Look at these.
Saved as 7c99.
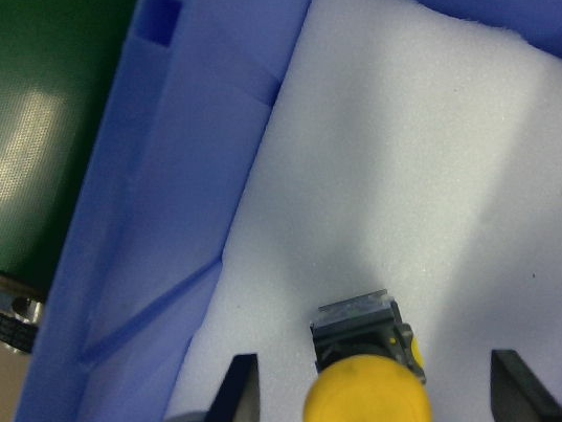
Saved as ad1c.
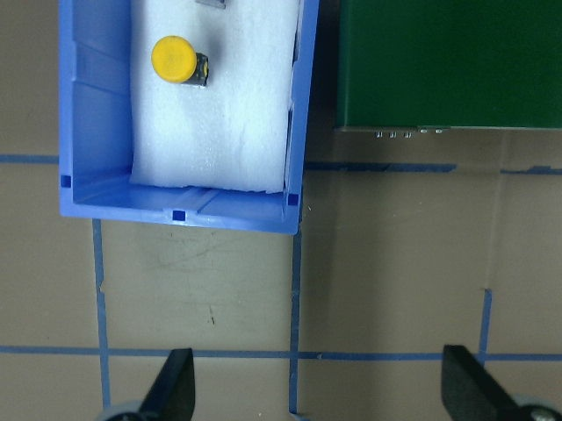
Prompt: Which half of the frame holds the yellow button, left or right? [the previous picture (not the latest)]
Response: right

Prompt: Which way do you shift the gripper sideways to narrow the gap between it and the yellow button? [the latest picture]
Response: left

